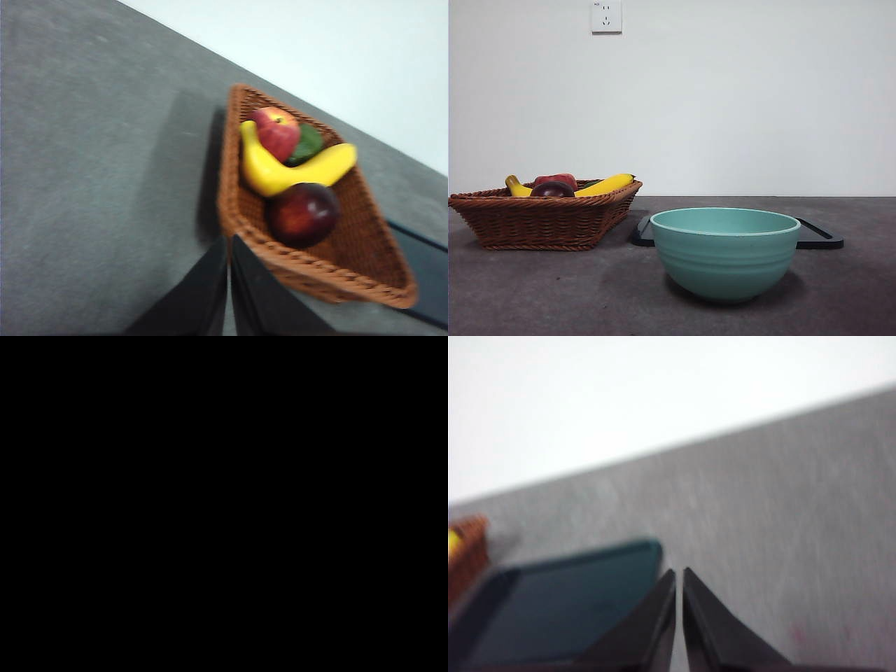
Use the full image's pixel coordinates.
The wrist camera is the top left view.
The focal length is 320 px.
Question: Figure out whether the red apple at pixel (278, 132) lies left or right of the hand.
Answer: right

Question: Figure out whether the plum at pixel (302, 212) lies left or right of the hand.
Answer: right

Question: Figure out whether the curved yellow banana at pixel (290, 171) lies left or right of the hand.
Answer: right

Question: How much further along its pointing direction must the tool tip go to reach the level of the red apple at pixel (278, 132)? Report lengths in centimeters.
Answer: 24.5 centimeters

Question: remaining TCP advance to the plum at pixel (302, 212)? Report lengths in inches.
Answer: 6.3 inches

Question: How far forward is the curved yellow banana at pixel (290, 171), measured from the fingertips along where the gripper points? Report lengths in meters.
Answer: 0.220 meters

